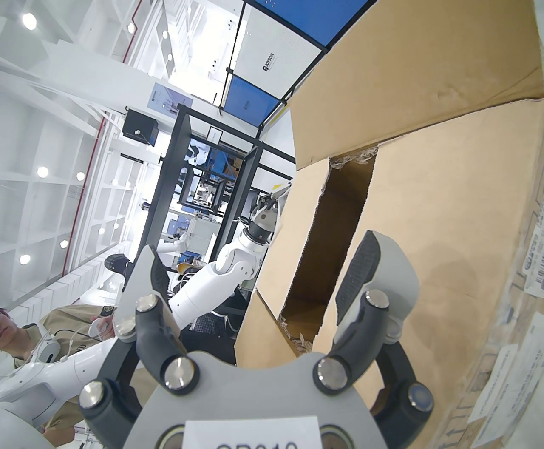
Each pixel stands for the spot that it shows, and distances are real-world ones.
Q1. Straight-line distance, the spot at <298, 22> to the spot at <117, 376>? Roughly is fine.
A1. About 308cm

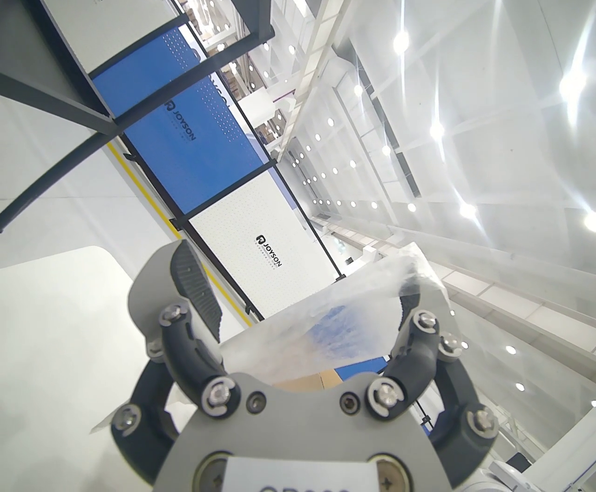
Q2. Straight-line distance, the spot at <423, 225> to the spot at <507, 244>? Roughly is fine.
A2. About 345cm

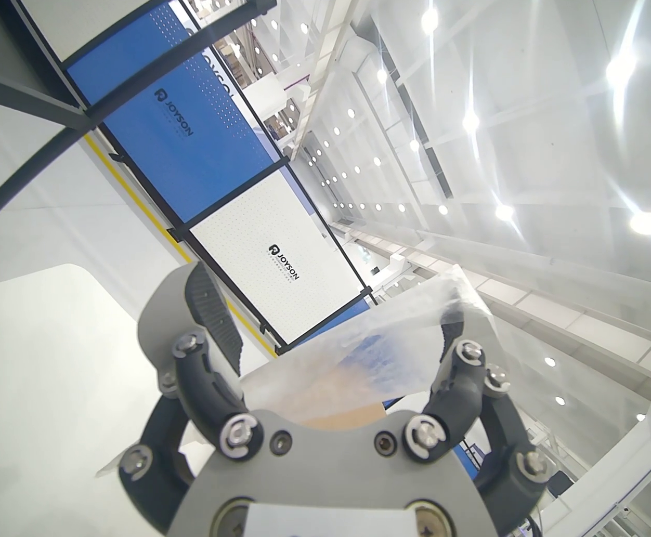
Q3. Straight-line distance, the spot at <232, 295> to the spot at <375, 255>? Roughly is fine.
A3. About 1170cm

